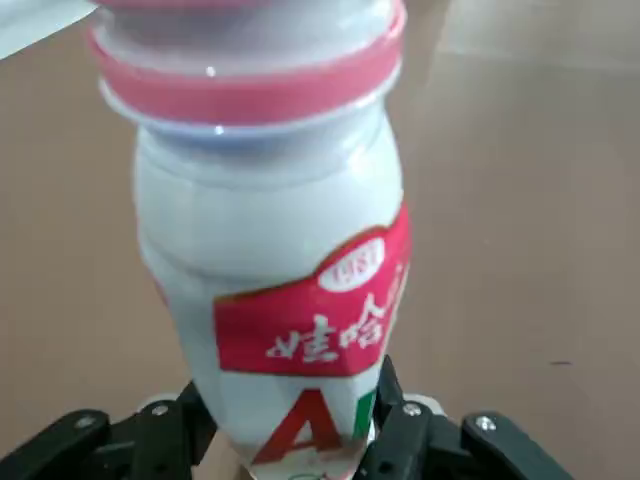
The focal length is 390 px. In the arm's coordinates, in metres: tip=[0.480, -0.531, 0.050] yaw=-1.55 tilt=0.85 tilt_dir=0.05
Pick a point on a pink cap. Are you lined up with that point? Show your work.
Pink cap: at (250, 95)
Going straight down, the gripper lands at: (309, 413)
Offset right in the image ≈ 0.006 m (measured parallel to the ground, though from here the point appears left of the landing spot)
Offset up in the image ≈ -0.022 m (measured parallel to the ground, though from here the point appears above the landing spot)
Image right, in the arm's axes = (cos(yaw), sin(yaw)) = (cos(-1.55), sin(-1.55)) = (0.021, -1.000)
Image up, in the arm's axes = (-sin(yaw), cos(yaw)) = (1.000, 0.021)
Move = offset right × image right + offset up × image up = 0.006 × (0.021, -1.000) + (-0.022) × (1.000, 0.021) = (-0.022, -0.006) m
Goal = tip + move = (0.480, -0.531) + (-0.022, -0.006) = (0.458, -0.537) m
Distance to move = √((-0.022)² + (-0.006)²) = 0.023 m
Lined up (within 0.02 m)? 0.023 ≥ 0.02, so no
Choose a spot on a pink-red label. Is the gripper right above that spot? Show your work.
Pink-red label: at (319, 318)
Going straight down, the gripper lands at: (309, 413)
Offset right in the image ≈ 0.012 m
Offset up in the image ≈ -0.032 m (measured parallel to the ground, though from here the point appears above the landing spot)
Image right, in the arm's axes = (cos(yaw), sin(yaw)) = (cos(-1.55), sin(-1.55)) = (0.021, -1.000)
Image up, in the arm's axes = (-sin(yaw), cos(yaw)) = (1.000, 0.021)
Move = offset right × image right + offset up × image up = 0.012 × (0.021, -1.000) + (-0.032) × (1.000, 0.021) = (-0.032, -0.013) m
Goal = tip + move = (0.480, -0.531) + (-0.032, -0.013) = (0.448, -0.544) m
Distance to move = √((-0.032)² + (-0.013)²) = 0.035 m
Lined up (within 0.02 m)? 0.035 ≥ 0.02, so no
